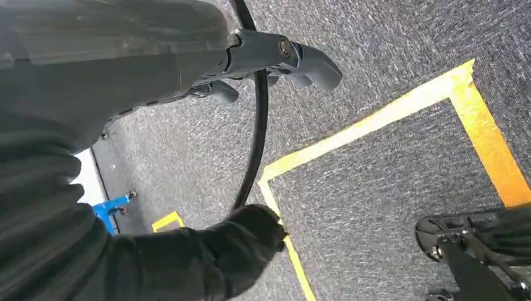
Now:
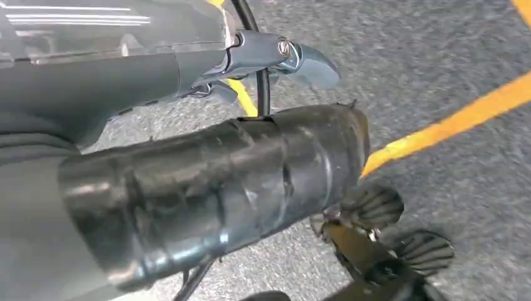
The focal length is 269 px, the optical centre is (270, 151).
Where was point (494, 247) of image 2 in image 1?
out of view
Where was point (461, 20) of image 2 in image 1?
out of view
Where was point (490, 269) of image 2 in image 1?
out of view
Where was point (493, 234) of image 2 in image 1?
out of view
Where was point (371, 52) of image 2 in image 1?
[488, 46]
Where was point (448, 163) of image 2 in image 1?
out of view
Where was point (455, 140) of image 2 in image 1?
out of view
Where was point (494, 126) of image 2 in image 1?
out of view
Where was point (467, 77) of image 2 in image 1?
out of view
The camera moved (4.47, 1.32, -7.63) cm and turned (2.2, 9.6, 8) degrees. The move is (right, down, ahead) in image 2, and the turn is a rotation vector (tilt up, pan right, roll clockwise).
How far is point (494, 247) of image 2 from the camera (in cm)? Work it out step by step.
Same point in image 1: out of view, so can't triangulate
Depth by eye: about 59.5 cm
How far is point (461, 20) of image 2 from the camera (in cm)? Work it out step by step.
Same point in image 1: out of view, so can't triangulate
Depth by eye: about 51.6 cm
